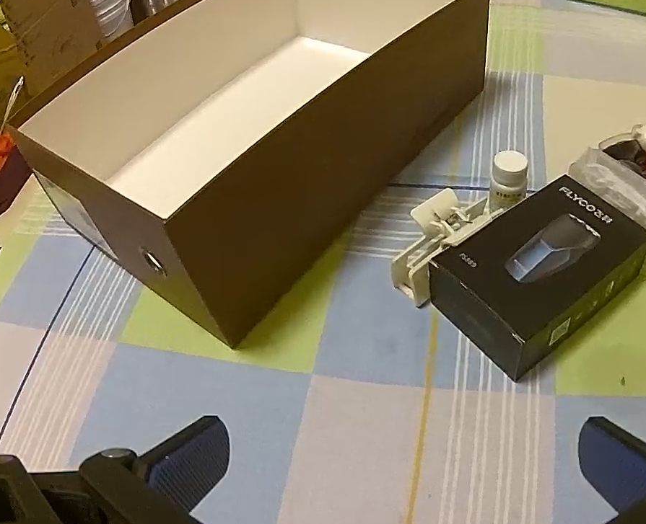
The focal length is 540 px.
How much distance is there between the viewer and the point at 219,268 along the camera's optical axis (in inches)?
12.00

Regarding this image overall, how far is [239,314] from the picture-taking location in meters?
0.34

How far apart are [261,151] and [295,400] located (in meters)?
0.15

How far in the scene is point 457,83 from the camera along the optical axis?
442mm

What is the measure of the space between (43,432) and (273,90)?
0.39 metres

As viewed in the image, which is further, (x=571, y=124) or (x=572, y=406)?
(x=571, y=124)

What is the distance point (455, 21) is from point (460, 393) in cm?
28.4

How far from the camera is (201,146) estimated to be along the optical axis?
0.50m

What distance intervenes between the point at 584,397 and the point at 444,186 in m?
0.20

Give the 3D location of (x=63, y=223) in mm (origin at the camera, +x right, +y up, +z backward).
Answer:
(-248, 39, -468)

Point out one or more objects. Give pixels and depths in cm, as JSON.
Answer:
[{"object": "small white bottle", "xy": [512, 176], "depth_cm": 35.6}, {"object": "desk", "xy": [236, 407], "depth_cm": 32.0}, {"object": "white plastic clip", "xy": [434, 241], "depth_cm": 32.7}]

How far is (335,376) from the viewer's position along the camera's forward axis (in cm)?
32.3

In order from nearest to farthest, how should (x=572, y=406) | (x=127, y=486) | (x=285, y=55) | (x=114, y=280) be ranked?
(x=127, y=486) < (x=572, y=406) < (x=114, y=280) < (x=285, y=55)

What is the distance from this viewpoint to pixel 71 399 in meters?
0.34

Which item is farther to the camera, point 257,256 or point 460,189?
point 460,189

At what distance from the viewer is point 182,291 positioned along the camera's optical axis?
0.32 metres

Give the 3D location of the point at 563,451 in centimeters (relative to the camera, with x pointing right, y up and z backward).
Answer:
(13.2, -10.6, -26.5)

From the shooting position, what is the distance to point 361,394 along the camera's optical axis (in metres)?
0.31
